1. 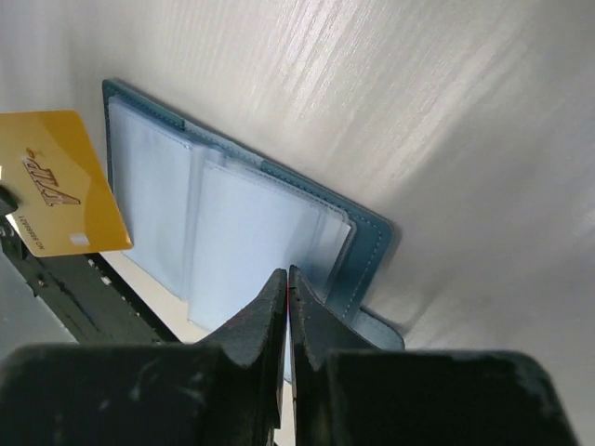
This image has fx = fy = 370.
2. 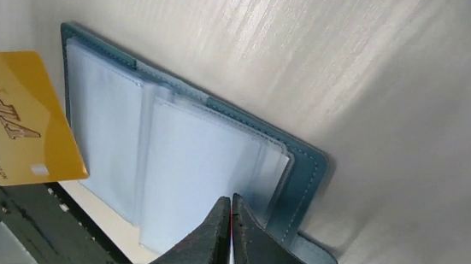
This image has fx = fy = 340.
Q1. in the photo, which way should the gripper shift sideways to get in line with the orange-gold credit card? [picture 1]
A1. left

